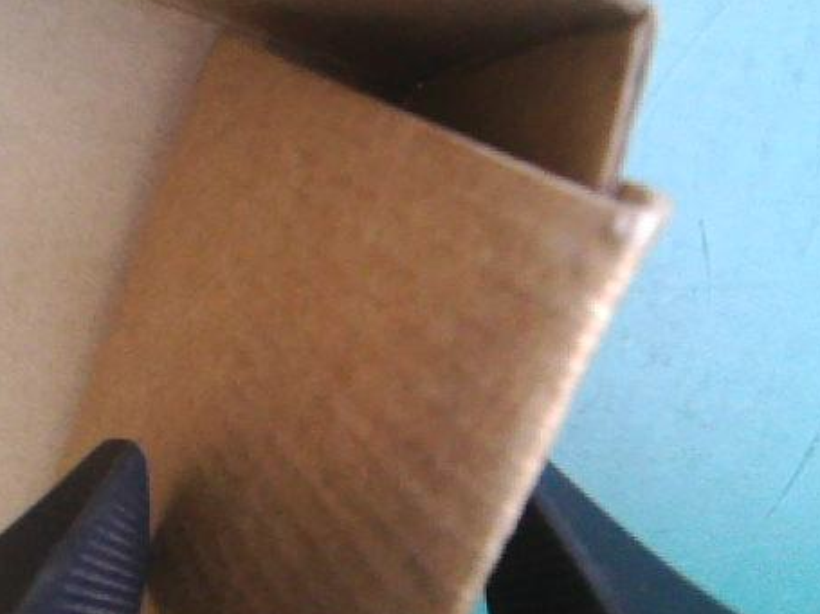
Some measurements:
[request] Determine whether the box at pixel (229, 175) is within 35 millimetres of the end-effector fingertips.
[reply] no
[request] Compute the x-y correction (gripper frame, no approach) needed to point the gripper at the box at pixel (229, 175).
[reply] left by 15 millimetres, then up by 36 millimetres
